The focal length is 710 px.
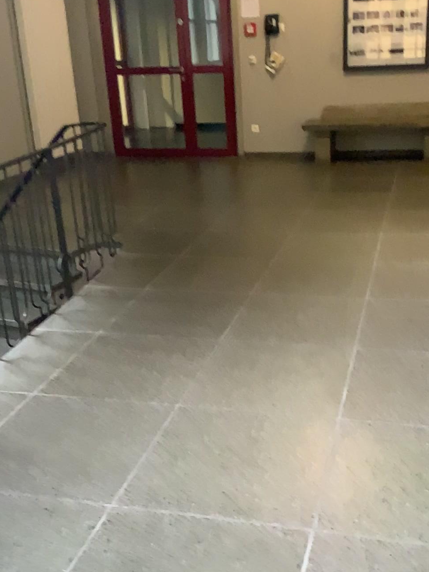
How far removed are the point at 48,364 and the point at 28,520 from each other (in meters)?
1.18

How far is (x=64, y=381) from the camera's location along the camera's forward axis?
3278mm

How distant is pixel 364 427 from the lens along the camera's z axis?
2.73 m

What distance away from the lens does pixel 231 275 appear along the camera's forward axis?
4457 mm

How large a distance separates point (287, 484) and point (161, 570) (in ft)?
1.83

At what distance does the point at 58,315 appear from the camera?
13.3 ft

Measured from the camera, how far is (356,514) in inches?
88.6

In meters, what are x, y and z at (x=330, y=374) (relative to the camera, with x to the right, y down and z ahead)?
(0.52, 0.40, 3.16)

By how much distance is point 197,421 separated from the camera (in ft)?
9.45

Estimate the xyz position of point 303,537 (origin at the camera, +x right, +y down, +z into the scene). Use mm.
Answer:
(276, 774, 2168)

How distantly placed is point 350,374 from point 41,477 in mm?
1385

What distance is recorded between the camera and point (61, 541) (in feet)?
7.37

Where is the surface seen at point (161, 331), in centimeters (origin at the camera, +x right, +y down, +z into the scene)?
(-28, 24, 373)

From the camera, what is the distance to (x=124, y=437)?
9.18 feet

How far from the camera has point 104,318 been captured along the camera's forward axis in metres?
3.95
